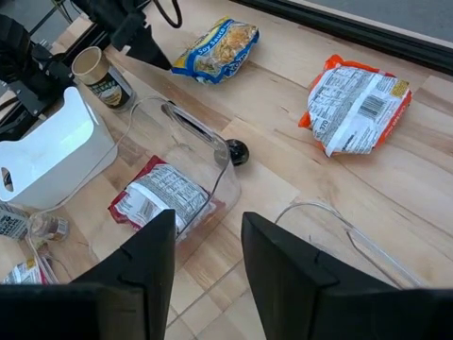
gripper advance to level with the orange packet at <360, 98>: 11.0 in.
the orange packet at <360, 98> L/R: Right.
